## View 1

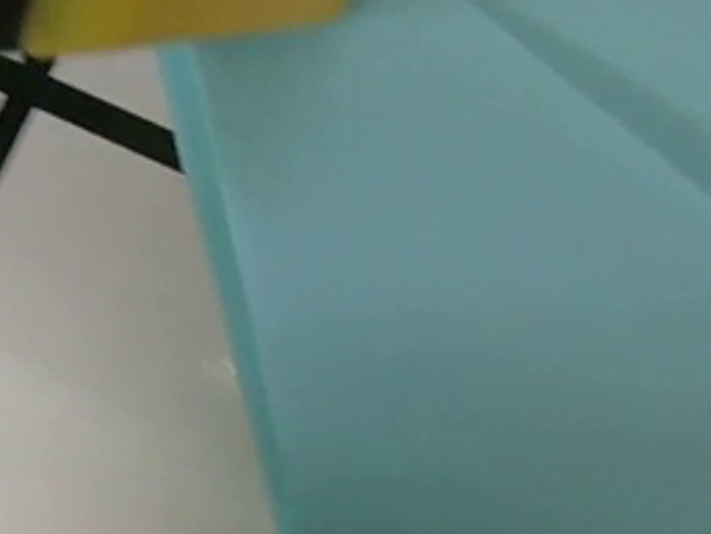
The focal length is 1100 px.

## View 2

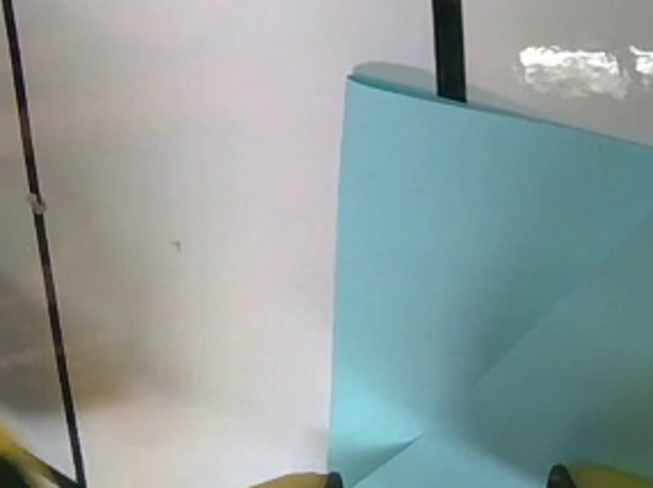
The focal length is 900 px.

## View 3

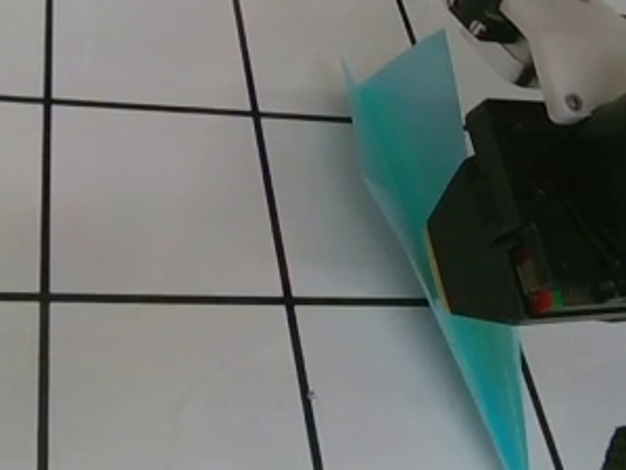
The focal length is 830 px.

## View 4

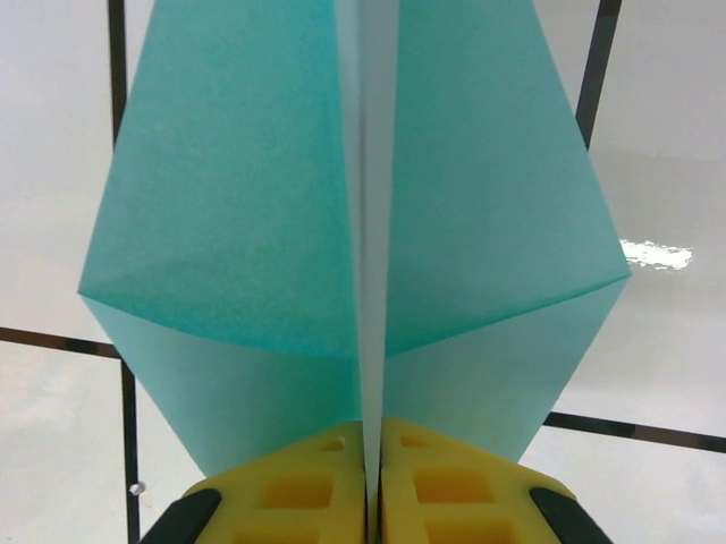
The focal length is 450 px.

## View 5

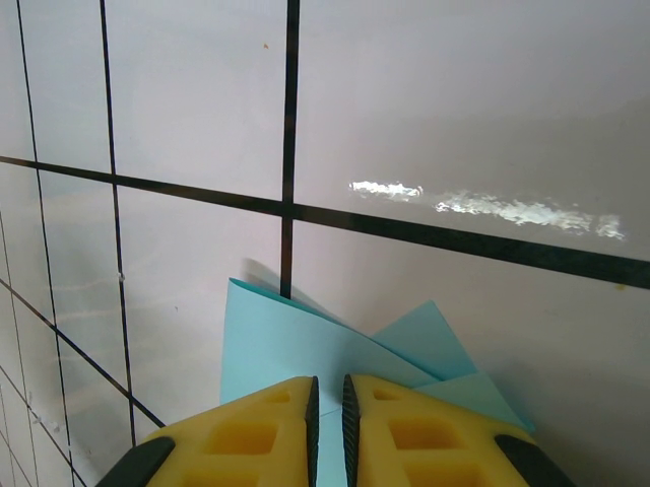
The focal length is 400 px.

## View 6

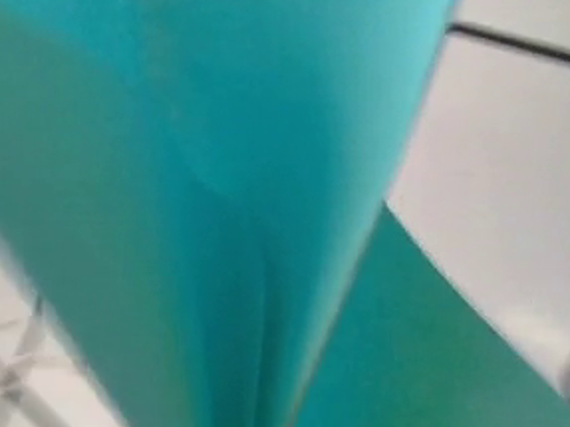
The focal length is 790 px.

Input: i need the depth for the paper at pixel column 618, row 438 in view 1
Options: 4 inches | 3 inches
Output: 4 inches
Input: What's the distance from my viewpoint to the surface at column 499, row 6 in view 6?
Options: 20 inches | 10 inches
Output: 10 inches
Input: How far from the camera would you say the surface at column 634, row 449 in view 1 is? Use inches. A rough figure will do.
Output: 4 inches.
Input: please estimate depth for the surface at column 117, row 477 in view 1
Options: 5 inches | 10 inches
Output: 5 inches
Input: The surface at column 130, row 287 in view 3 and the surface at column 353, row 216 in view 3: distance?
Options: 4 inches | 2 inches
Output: 4 inches
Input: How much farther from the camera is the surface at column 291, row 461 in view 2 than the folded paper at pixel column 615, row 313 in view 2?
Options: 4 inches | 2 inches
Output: 2 inches
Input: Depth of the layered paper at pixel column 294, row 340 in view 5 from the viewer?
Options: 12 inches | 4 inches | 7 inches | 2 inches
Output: 4 inches
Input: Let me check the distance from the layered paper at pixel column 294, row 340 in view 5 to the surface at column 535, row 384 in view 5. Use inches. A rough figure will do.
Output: 2 inches.
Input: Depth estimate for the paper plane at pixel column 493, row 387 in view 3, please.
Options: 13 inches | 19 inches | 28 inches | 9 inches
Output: 13 inches
